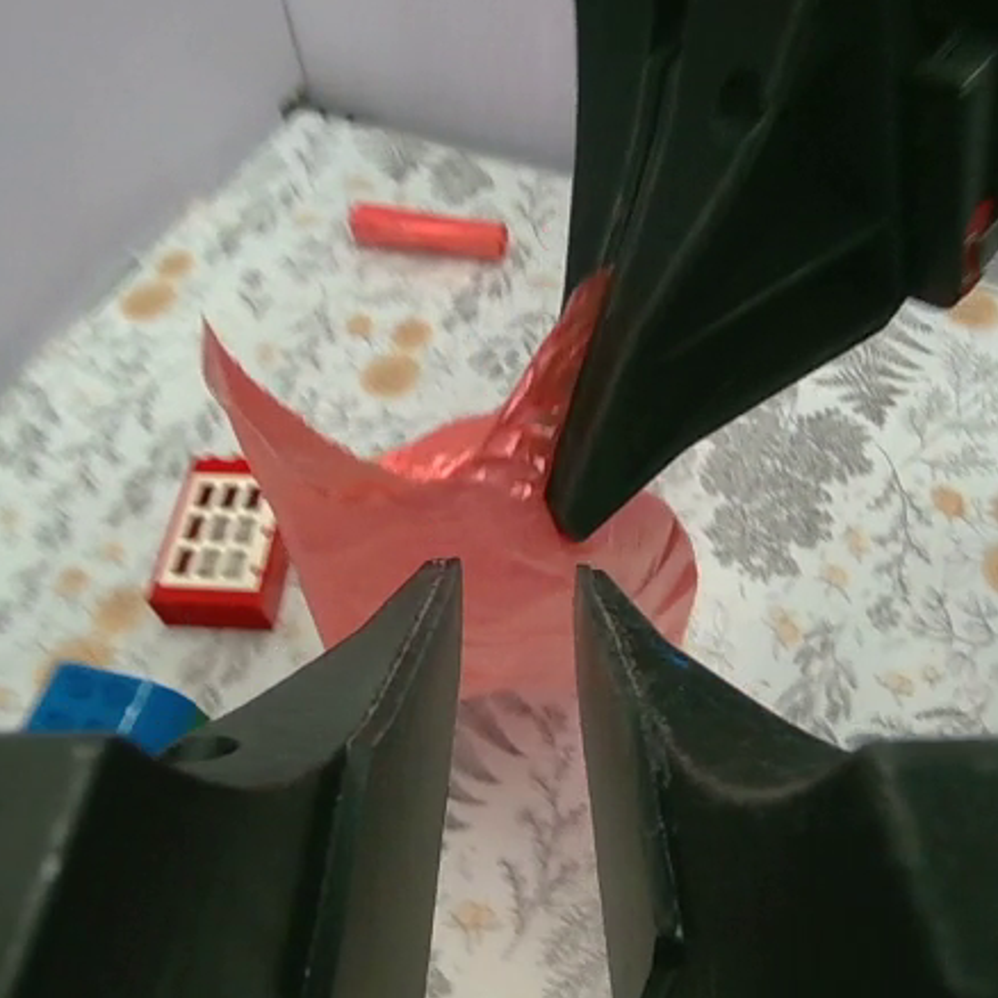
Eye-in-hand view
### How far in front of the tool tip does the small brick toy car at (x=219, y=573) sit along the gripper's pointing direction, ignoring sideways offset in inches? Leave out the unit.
7.3

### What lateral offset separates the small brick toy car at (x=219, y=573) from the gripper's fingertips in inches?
6.5 to the left

